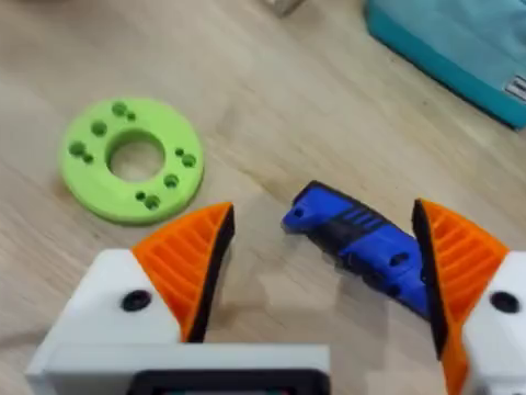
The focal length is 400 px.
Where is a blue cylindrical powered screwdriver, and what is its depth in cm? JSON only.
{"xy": [362, 244], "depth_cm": 29.1}
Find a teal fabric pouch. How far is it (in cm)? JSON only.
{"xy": [483, 49], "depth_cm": 38.1}
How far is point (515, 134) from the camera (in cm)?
43.8
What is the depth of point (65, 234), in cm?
26.1
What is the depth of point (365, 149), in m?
0.36
